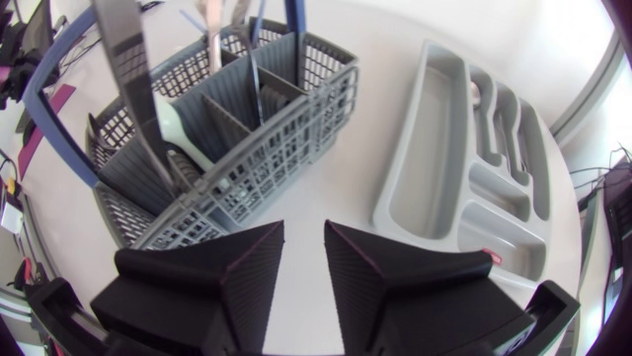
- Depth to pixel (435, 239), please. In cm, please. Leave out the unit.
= 17.9
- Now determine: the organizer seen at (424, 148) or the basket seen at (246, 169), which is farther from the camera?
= organizer
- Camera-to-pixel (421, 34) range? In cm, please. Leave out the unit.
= 45.1
